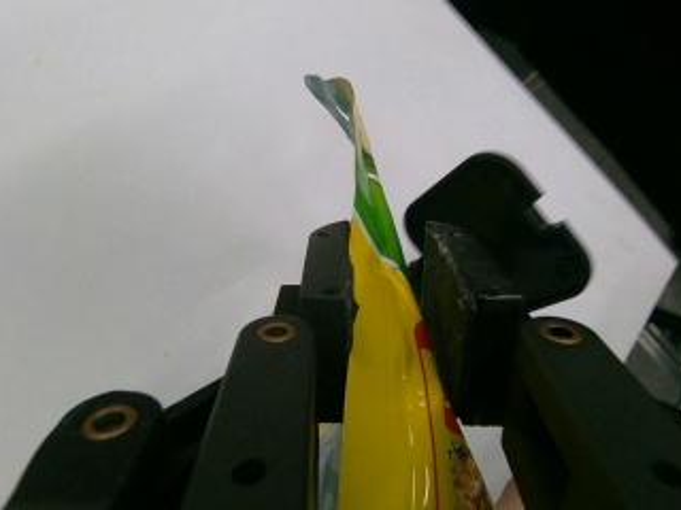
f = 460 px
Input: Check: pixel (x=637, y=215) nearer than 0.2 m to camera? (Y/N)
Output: N
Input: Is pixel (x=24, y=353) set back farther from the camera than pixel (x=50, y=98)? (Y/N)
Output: N
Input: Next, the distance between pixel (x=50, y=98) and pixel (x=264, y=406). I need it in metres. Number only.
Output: 0.307
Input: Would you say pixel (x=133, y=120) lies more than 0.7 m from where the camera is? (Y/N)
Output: N
